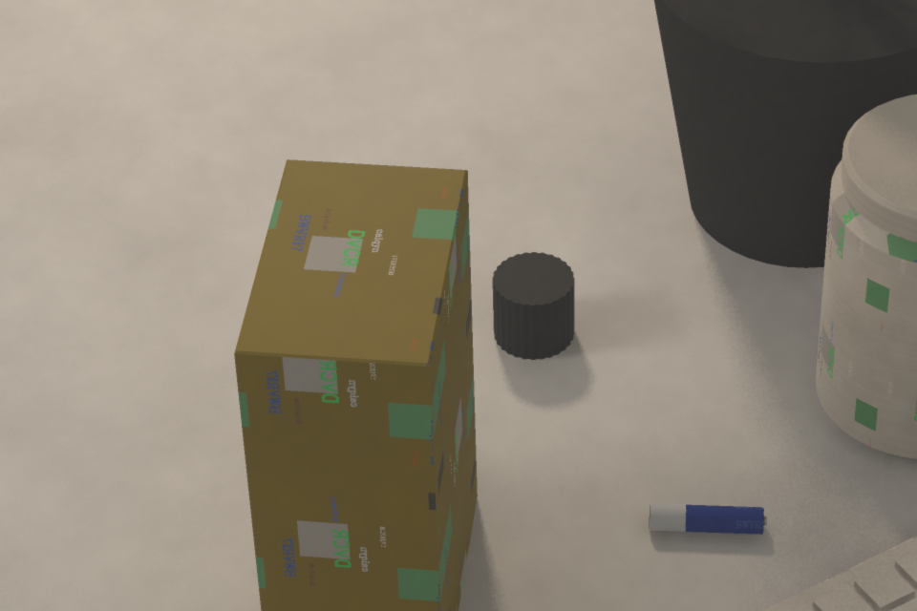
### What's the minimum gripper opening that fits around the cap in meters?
I'd say 0.033 m.

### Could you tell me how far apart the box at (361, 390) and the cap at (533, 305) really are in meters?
Around 0.225 m, point to point.

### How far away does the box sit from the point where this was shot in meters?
Roughly 0.942 m from the viewpoint.

